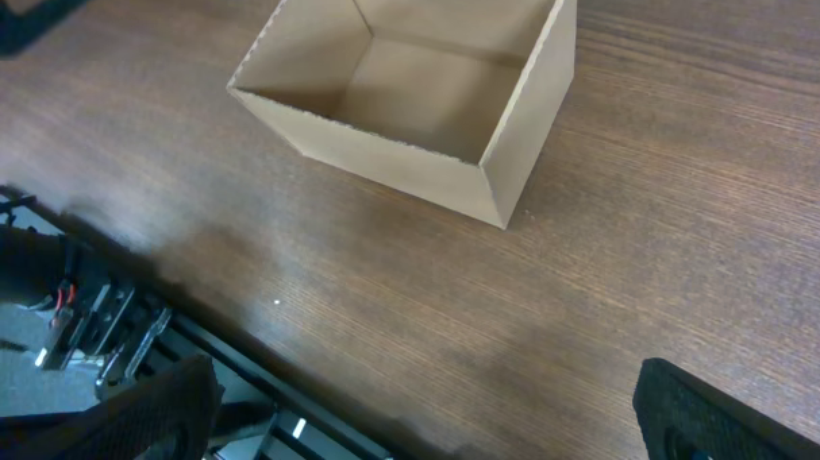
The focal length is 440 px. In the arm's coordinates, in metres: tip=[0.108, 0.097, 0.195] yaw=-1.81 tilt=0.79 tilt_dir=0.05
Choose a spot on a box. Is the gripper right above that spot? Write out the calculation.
Box: at (403, 73)
Spot straight below the gripper: (517, 367)
Error right in the picture ~ -0.086 m
Error up in the picture ~ 0.244 m
Picture right, in the arm's axes = (cos(yaw), sin(yaw)) = (cos(-1.81), sin(-1.81)) = (-0.237, -0.972)
Picture up, in the arm's axes = (-sin(yaw), cos(yaw)) = (0.972, -0.237)
Move = error right * picture right + error up * picture up = -0.086 * (-0.237, -0.972) + 0.244 * (0.972, -0.237) = (0.258, 0.026) m
Target = tip + move = (0.108, 0.097) + (0.258, 0.026) = (0.366, 0.123) m
Distance to move = sqrt(0.258**2 + 0.026**2) = 0.259 m
Lined up (within 0.02 m)? 0.259 >= 0.02, so no
